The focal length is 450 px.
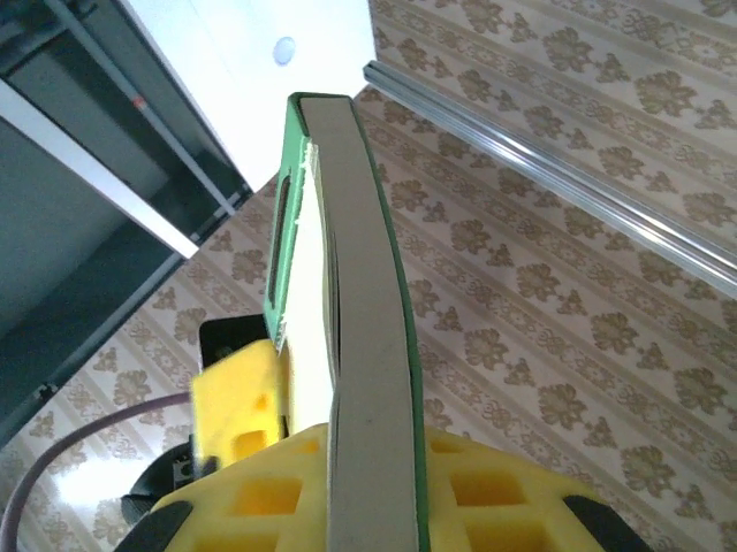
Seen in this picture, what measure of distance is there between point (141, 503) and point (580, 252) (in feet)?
2.31

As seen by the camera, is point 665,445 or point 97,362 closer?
point 665,445

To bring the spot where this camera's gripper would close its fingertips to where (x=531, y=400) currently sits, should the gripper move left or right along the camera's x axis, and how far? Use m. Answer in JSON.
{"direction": "right", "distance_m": 0.236}

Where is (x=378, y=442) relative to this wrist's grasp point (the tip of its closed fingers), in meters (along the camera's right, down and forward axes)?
(0.000, -0.013, -0.032)

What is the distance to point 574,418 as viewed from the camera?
65.0 cm

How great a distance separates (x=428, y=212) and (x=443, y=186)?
2.28 inches

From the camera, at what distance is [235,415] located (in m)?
0.14

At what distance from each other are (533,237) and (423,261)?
0.626 feet

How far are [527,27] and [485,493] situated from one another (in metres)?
0.68

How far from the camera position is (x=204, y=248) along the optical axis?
838 millimetres

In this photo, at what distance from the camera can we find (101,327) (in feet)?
7.99

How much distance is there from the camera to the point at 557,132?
721 millimetres

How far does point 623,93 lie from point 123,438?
2.990 ft

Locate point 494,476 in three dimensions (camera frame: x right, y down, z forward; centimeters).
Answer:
(1.9, 3.2, 7.0)

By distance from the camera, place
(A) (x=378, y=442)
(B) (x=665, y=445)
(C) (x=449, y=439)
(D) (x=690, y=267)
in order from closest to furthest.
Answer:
(A) (x=378, y=442), (C) (x=449, y=439), (B) (x=665, y=445), (D) (x=690, y=267)

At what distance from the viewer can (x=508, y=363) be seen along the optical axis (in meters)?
0.69

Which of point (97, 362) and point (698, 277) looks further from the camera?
point (97, 362)

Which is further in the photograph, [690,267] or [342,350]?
[690,267]

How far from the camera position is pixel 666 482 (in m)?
0.60

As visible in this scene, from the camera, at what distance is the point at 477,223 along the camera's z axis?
30.79 inches

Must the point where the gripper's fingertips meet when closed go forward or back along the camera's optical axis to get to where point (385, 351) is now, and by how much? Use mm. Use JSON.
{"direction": "back", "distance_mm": 24}

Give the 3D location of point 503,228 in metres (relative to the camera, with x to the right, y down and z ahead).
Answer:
(0.227, -0.082, 0.773)

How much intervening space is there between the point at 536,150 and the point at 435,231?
225 millimetres

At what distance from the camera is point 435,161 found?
0.84 meters

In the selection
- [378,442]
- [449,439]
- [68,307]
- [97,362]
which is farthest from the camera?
[68,307]

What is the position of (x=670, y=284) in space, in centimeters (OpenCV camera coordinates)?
(47.0, 1.4, 70.0)

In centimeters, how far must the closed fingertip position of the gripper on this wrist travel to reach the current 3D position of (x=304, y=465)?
2.4
